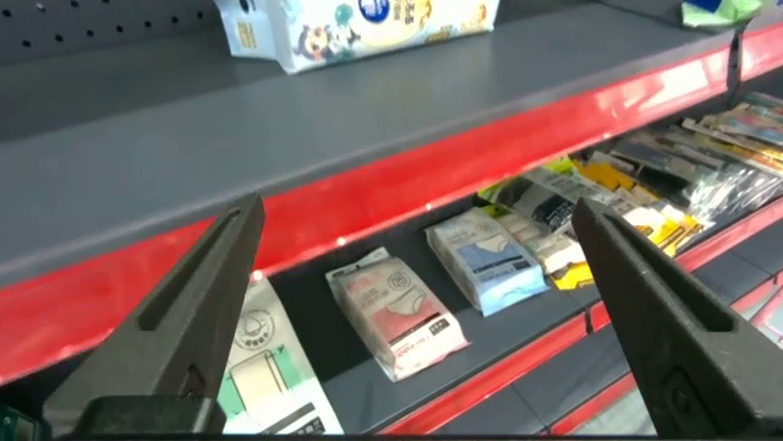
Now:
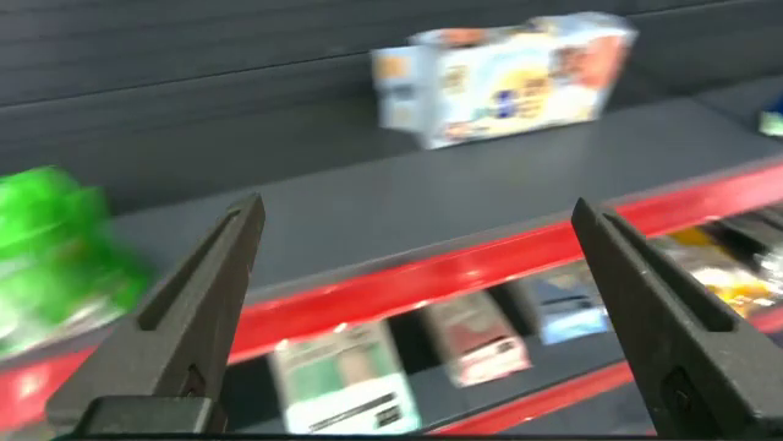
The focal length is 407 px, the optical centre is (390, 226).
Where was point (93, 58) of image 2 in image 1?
out of view
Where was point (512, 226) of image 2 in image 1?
[392, 145]
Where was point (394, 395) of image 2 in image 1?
[311, 406]
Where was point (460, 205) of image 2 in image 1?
[323, 130]
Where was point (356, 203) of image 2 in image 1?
[176, 148]
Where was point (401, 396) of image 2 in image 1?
[319, 406]
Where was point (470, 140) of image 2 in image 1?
[338, 59]
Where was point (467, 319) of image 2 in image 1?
[394, 301]
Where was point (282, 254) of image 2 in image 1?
[42, 228]
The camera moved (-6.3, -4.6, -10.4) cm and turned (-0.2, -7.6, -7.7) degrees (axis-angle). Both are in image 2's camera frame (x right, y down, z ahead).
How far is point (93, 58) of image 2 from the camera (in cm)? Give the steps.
Match in image 1: out of view, so can't triangulate
Estimated depth ≈ 45.2 cm
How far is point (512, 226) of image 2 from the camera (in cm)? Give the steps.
Match in image 1: (392, 145)
Lens distortion: small
Without the rotation = (392, 145) rotated by (0.2, 7.6, 7.7) degrees = (457, 147)
Disparity in y = 147 − 226 = -79 px
Pixels from centre = 147 − 226 = -79 px
Depth = (focal length × move down − pixels from centre × move ahead) ÷ disparity = (407 × (-4.6) − (-79) × (-10.4)) ÷ (-79) = (-1872.2 − 821.6) ÷ (-79) = -2693.8 ÷ (-79) = 34.1 cm
